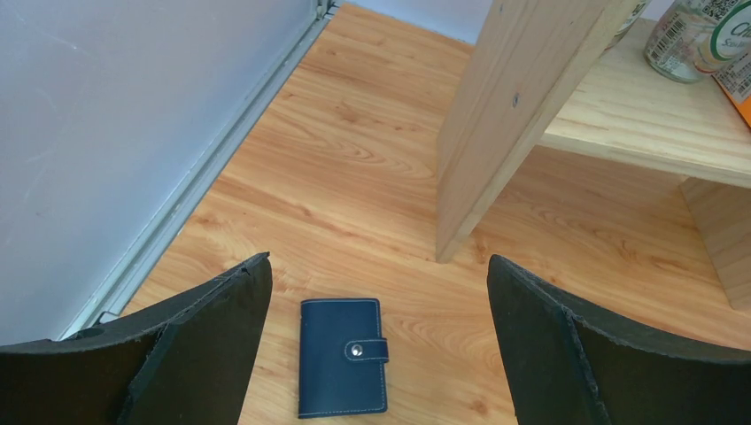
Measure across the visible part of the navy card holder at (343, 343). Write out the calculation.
Physical size ≈ 7.9 cm
Edge pixels: (300, 358), (388, 358)
Size in the image = 388 - 300 = 88 px
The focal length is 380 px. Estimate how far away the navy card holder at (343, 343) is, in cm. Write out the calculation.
Depth = focal length × physical size / size in the image = 380 × 7.9 / 88 = 34.1 cm
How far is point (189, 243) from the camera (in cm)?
39.7
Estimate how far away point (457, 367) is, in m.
0.378
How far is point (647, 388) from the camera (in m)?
0.060
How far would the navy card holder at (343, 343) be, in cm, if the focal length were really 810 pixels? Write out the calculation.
Depth = focal length × physical size / size in the image = 810 × 7.9 / 88 = 72.7 cm
